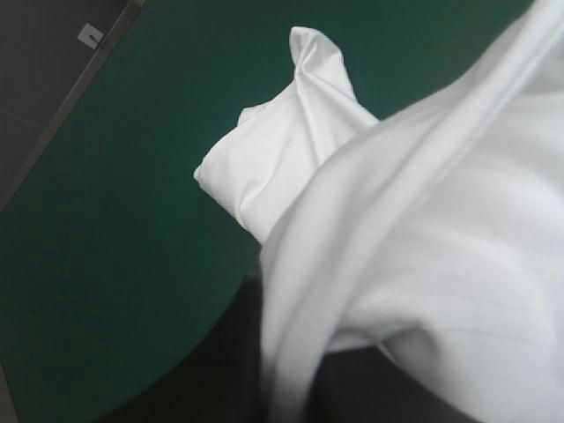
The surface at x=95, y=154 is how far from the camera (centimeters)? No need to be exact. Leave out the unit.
58
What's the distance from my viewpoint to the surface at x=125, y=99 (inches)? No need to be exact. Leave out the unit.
23
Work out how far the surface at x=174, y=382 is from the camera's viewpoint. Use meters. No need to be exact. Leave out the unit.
0.07
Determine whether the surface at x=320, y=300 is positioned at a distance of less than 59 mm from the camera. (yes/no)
No.
